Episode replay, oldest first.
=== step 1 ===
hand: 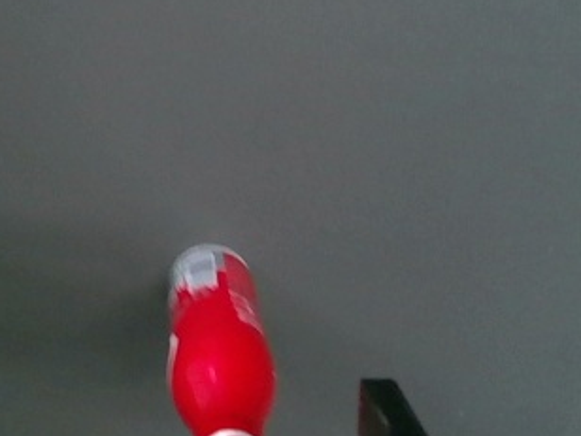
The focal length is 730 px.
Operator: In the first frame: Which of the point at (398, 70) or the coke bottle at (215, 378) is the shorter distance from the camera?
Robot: The coke bottle at (215, 378).
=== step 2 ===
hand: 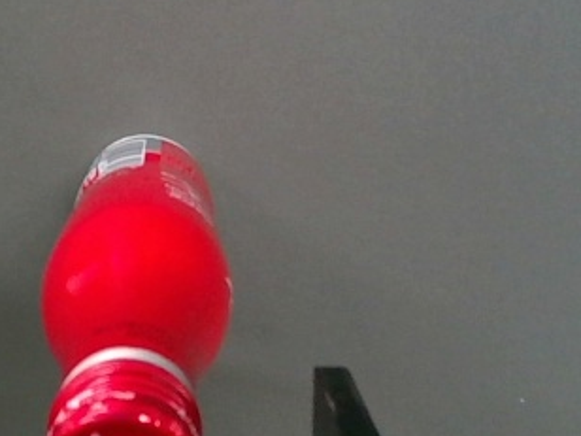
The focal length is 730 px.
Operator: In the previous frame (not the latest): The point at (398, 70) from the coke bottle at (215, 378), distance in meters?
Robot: About 0.219m.
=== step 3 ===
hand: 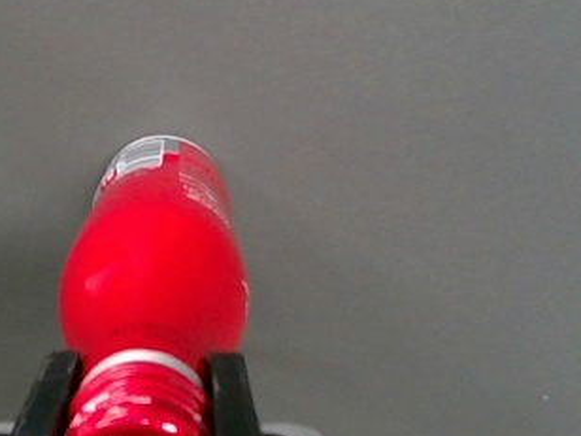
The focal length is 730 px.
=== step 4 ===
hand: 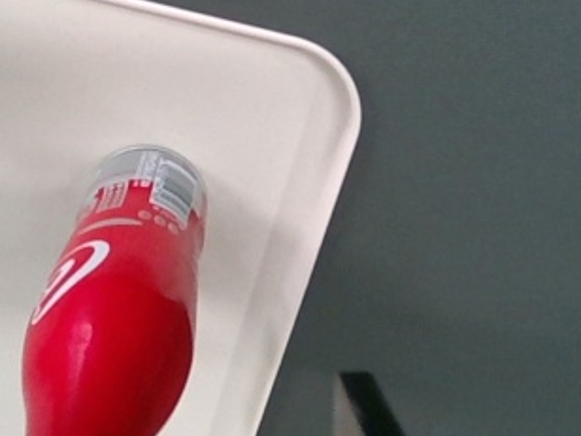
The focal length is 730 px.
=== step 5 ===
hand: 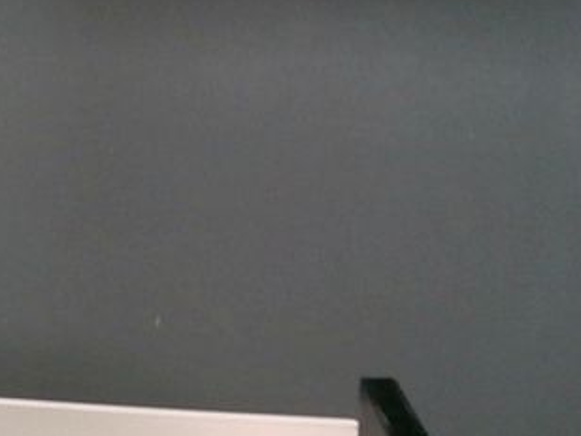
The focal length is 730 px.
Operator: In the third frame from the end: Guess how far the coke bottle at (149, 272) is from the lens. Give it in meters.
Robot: About 0.165m.
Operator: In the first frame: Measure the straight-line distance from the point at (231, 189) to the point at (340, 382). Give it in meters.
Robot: About 0.158m.
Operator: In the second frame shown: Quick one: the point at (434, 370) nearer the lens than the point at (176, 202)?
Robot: No.
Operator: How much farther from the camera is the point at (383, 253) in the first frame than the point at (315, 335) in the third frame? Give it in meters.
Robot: 0.149m.
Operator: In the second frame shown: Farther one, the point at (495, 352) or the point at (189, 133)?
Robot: The point at (495, 352).
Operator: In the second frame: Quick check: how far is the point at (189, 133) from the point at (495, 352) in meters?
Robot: About 0.175m.
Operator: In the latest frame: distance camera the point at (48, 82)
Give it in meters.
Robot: About 0.565m.
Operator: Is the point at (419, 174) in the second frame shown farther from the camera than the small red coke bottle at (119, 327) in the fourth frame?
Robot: Yes.
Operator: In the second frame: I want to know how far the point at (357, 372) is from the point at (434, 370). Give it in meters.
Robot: About 0.036m.
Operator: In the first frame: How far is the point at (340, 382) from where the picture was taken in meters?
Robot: About 0.512m.
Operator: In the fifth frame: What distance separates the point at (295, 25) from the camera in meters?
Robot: About 0.589m.
